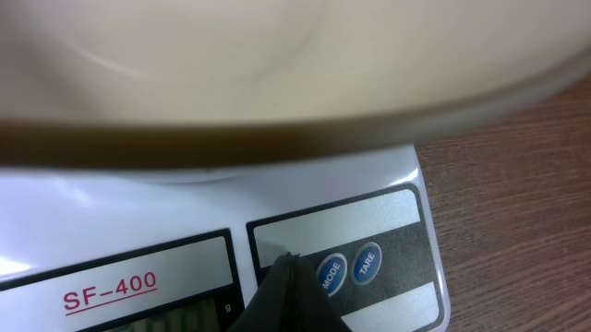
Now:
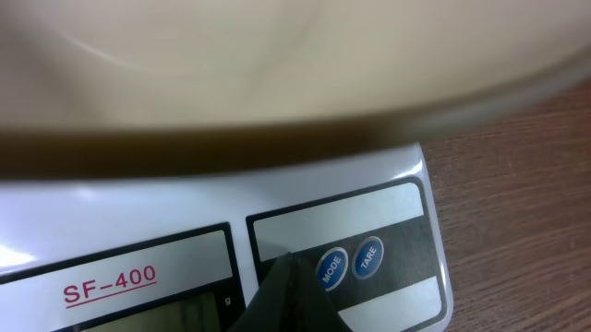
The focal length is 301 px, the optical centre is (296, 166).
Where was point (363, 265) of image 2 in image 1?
[362, 270]
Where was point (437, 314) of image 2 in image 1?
[434, 319]
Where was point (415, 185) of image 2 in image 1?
[411, 192]
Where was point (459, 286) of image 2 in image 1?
[456, 292]
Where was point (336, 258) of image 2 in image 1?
[335, 264]
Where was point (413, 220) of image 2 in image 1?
[409, 227]
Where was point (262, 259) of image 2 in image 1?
[262, 265]
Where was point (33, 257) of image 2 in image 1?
[32, 265]
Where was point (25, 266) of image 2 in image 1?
[24, 272]
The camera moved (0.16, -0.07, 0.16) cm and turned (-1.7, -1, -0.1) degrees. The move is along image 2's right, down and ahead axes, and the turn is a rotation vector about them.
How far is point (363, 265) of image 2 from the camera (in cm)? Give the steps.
Match in image 1: (362, 270)
Lens distortion: small
Without the rotation = (362, 270) rotated by (1.7, 1, 0.1) degrees = (367, 261)
Shift in x = 367 - 363 = 4 px, too small to triangulate
Estimated depth ≈ 10.4 cm
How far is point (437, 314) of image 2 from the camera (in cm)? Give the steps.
Match in image 1: (434, 319)
Lens distortion: small
Without the rotation = (434, 319) rotated by (1.7, 1, 0.1) degrees = (438, 309)
Shift in y = 309 - 314 = -5 px, too small to triangulate
Estimated depth ≈ 11.1 cm
